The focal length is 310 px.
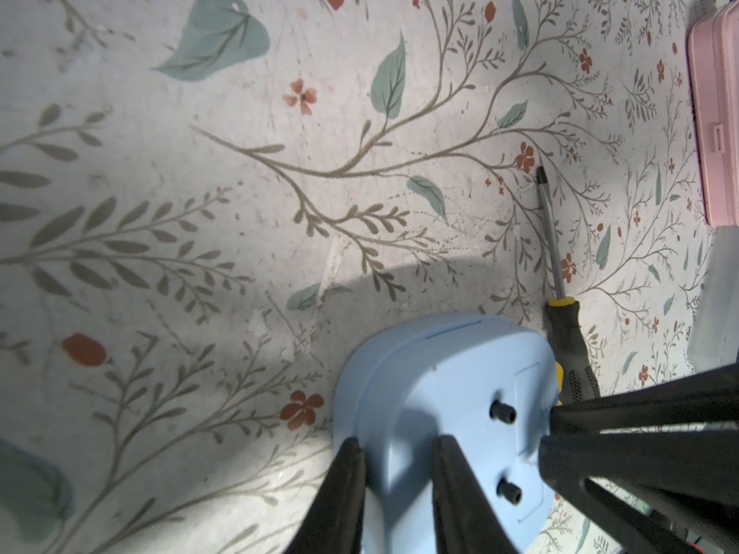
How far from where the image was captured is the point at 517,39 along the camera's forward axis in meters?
0.157

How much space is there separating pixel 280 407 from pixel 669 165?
1.208 ft

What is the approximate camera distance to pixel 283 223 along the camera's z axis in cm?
10.6

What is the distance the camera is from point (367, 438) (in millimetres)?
91

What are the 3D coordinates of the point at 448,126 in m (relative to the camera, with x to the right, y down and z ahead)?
(0.036, -0.063, 0.137)

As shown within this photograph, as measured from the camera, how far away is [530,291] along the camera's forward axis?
0.567 ft

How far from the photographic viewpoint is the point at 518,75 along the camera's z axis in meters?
0.159

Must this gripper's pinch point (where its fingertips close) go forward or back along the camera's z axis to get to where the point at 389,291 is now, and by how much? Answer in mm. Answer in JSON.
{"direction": "forward", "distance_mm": 32}

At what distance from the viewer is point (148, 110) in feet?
0.286

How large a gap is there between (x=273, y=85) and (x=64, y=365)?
9.1cm

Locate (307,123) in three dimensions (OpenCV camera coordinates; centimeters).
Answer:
(-2.0, -4.9, 10.8)

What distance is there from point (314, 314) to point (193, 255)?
0.133 ft

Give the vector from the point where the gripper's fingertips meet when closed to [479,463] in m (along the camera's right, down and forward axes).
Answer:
(0.029, 0.008, 0.006)

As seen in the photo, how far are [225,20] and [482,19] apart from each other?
0.116 metres

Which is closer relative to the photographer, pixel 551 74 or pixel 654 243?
pixel 551 74

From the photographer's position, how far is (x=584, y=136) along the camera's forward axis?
193mm

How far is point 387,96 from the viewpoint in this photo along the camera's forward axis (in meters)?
0.122

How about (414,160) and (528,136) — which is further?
(528,136)

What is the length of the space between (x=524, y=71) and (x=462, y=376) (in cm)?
15.7

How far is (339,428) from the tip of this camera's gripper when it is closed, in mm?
24

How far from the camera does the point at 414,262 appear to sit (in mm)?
132

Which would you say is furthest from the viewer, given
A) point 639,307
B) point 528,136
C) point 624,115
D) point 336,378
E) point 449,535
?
point 639,307

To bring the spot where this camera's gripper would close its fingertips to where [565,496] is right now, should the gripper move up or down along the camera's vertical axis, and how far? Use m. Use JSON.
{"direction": "down", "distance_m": 0.020}

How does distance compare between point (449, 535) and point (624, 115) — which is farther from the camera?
point (624, 115)

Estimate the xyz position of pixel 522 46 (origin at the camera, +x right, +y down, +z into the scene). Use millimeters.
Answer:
(81, -114, 158)

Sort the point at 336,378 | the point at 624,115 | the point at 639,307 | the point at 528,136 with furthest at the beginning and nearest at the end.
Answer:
1. the point at 639,307
2. the point at 624,115
3. the point at 528,136
4. the point at 336,378
